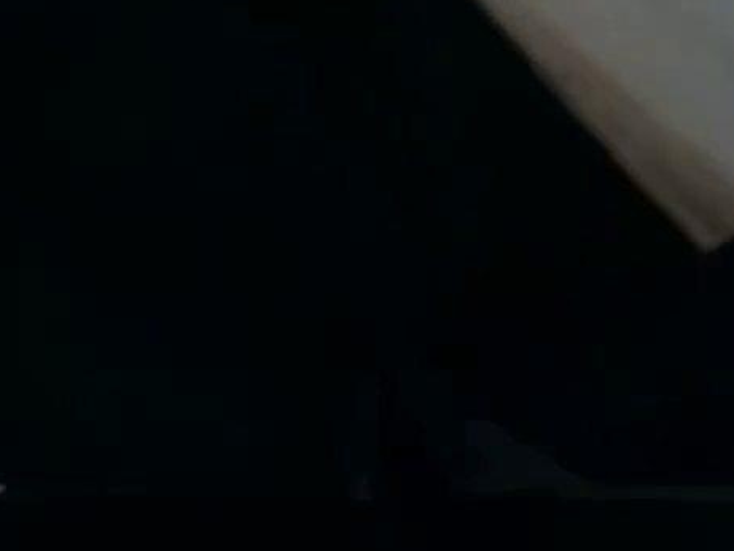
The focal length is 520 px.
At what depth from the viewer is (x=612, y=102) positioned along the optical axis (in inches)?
6.13

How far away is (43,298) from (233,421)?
7.8 cm

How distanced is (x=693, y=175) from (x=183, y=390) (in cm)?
18.0

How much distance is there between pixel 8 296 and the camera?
165 millimetres

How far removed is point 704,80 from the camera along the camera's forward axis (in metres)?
0.154

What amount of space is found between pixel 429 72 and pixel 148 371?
0.446ft

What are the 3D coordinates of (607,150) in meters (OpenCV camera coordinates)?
(0.072, -0.038, 0.161)

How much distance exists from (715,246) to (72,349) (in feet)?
0.709

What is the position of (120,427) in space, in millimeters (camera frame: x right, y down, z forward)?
(-91, 56, 182)

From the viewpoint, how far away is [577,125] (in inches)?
6.22

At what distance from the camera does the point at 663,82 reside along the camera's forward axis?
154 millimetres

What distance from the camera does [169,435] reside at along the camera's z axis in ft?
0.604

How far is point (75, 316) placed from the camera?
16.8 centimetres

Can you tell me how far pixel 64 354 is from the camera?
172 millimetres

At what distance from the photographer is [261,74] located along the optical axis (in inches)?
5.89

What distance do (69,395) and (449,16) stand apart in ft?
0.583

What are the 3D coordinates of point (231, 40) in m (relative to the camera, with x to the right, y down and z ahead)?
(-0.040, -0.068, 0.146)

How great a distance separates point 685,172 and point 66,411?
0.727ft
